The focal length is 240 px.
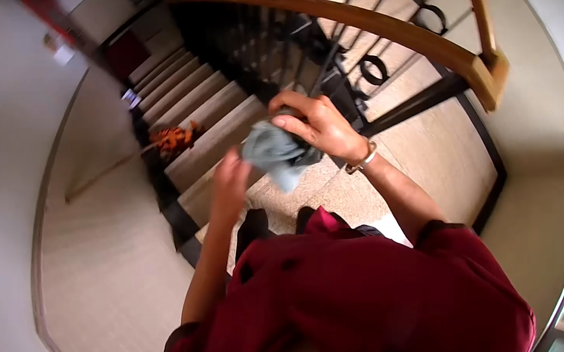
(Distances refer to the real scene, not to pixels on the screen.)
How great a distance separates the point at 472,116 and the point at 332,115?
1.981 m

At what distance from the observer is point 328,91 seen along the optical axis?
1257mm

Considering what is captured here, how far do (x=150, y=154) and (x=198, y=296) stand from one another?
1.551 metres

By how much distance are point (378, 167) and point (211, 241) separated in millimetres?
259

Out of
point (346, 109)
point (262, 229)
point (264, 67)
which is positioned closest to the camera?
point (262, 229)

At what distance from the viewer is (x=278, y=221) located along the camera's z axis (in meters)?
1.271

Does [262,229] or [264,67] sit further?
[264,67]

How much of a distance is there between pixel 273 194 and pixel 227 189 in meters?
0.936

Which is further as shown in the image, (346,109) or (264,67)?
(264,67)

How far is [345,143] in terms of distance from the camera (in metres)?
0.295

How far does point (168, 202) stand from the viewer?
1.653 m

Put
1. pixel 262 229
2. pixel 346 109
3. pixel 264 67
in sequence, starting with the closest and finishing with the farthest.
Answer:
1. pixel 262 229
2. pixel 346 109
3. pixel 264 67

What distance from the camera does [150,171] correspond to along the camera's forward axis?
1591 mm

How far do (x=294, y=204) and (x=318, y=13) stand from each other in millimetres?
944

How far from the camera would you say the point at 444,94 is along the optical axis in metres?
0.456

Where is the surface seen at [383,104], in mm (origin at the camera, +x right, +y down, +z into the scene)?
(631, -434, 1315)

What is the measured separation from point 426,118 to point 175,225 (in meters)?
1.827

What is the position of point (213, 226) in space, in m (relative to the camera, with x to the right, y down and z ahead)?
(-0.099, 0.074, 0.332)

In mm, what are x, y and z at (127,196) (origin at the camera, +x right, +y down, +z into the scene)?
(-819, 118, 1063)

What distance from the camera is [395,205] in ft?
1.059

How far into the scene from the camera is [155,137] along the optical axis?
1.595 metres

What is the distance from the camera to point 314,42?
74.9 cm
